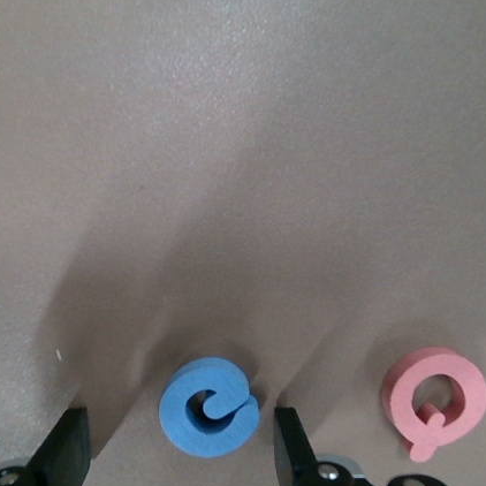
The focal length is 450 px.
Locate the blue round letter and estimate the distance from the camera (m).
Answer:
[207, 407], 0.145 meters
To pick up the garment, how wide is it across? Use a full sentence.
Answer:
I'd need a view that shows the garment, and this one doesn't.
